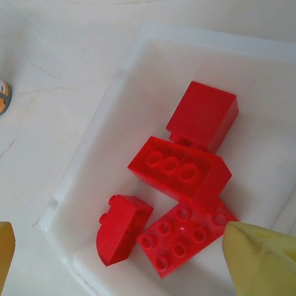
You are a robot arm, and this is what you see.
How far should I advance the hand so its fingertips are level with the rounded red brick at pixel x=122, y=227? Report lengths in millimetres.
58 mm.
